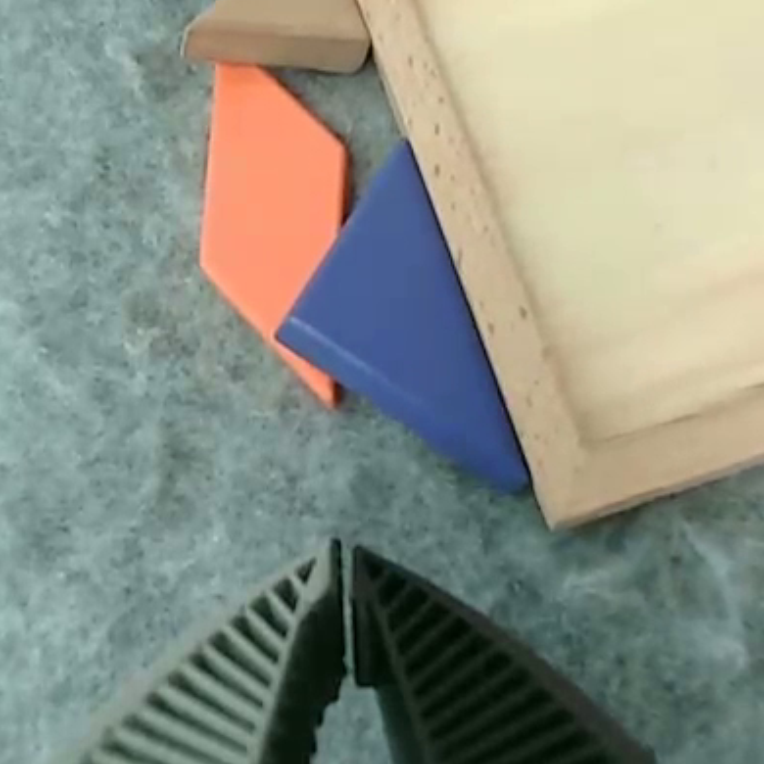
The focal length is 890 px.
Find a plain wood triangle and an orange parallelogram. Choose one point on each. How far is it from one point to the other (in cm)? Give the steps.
Plain wood triangle: pixel (281, 24), depth ≈ 15.2 cm
Orange parallelogram: pixel (269, 208), depth ≈ 14.9 cm
Gap across the image ≈ 3.2 cm
Depth gap = 15.2 - 14.9 = 0.3 cm
Straight-line distance = sqrt(gap across the image^2 + depth gap^2) = sqrt(3.2^2 + 0.3^2) = 3.2 cm
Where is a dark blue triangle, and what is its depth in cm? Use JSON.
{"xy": [398, 318], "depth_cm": 13.6}
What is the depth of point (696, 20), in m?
0.146
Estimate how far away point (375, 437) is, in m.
0.141
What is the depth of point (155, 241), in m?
0.149
